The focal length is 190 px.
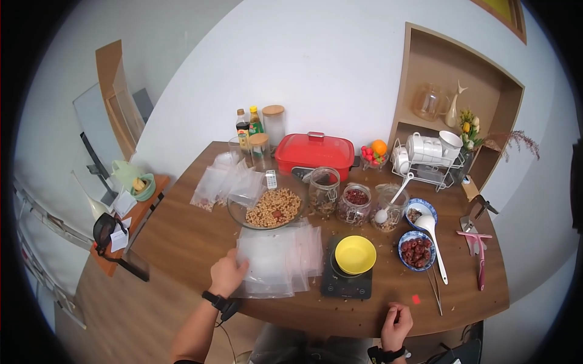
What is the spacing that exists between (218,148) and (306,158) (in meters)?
0.578

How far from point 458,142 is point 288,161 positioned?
2.383 feet

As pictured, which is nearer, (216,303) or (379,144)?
(216,303)

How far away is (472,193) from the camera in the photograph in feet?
2.211

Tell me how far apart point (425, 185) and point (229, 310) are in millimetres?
895

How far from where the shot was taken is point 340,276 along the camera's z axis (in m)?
0.477

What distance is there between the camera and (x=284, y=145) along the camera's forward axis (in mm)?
794

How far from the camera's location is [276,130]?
0.849 metres

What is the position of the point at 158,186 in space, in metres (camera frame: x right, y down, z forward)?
(-1.222, 0.009, 1.271)

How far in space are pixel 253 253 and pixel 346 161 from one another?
0.490m

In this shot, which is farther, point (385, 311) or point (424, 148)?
point (424, 148)

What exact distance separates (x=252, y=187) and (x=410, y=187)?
0.673 m

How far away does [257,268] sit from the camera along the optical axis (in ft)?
1.635

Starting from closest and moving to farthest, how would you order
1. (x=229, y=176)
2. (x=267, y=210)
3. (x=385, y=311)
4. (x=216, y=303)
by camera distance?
1. (x=216, y=303)
2. (x=385, y=311)
3. (x=267, y=210)
4. (x=229, y=176)

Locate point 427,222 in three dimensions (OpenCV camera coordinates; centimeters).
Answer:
(46.0, 13.2, 55.1)

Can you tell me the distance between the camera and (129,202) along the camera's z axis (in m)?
1.039

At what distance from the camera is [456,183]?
692 mm

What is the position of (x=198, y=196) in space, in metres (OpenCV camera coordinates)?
(-0.432, 0.047, 0.710)

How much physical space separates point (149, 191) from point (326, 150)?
1.359 metres

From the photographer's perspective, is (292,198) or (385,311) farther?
(292,198)

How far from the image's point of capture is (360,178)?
792 mm

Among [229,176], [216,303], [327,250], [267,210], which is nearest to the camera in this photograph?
[216,303]

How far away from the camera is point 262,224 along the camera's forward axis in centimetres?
59.0
